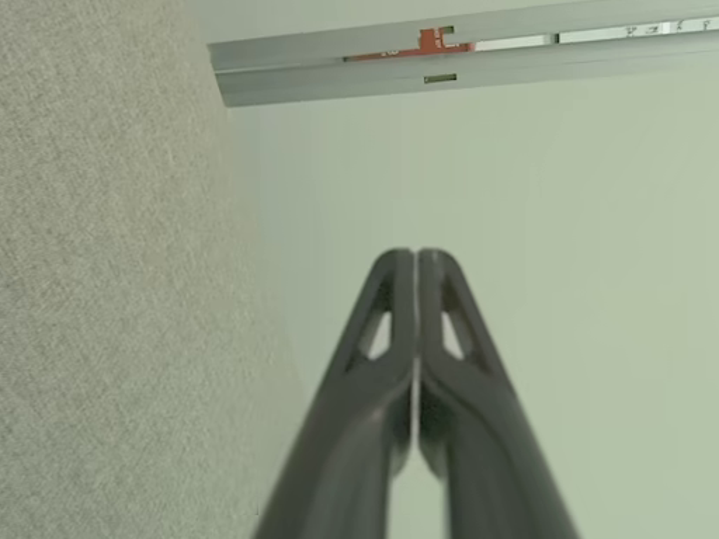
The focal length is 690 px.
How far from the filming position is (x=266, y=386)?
44.4 cm

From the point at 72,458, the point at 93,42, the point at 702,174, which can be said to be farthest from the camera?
the point at 702,174

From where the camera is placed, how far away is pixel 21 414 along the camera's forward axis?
0.22 metres

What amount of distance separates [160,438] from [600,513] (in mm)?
1029

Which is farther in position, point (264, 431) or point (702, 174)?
point (702, 174)

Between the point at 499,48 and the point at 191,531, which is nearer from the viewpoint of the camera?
the point at 191,531

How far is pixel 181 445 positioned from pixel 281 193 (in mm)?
538

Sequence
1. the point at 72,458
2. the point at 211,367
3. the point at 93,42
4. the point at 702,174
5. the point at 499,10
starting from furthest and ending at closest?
the point at 702,174
the point at 499,10
the point at 211,367
the point at 93,42
the point at 72,458

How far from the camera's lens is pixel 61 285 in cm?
24.2

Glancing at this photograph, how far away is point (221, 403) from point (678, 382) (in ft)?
2.60

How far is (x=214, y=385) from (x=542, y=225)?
56.0cm

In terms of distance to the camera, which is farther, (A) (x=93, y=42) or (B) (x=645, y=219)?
(B) (x=645, y=219)

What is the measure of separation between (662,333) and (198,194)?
74.3 centimetres

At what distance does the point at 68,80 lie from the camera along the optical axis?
0.821 feet

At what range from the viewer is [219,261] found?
15.07 inches

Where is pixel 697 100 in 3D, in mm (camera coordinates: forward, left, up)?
(710, -366, 184)

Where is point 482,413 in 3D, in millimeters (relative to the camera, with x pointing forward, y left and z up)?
(73, -13, -15)

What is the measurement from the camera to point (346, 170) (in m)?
0.80

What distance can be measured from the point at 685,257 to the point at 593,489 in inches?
18.43

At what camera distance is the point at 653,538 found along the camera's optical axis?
1.17 meters

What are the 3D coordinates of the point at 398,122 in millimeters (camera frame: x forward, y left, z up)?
(763, -45, 168)

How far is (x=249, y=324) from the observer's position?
1.380ft

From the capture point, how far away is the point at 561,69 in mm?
706
